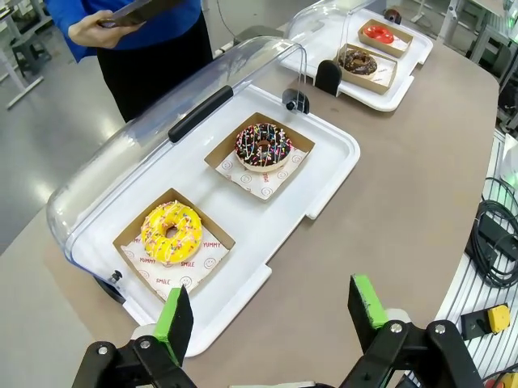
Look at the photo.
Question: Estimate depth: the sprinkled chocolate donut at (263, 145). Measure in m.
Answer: approx. 0.483 m

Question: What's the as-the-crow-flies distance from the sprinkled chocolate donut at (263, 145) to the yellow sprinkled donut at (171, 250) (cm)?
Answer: approx. 22.5 cm

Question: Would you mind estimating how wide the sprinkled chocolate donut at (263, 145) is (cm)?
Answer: approx. 9.0 cm

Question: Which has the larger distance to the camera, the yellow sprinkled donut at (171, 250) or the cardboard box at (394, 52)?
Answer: the cardboard box

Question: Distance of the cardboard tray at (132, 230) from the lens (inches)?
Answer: approx. 16.8 in

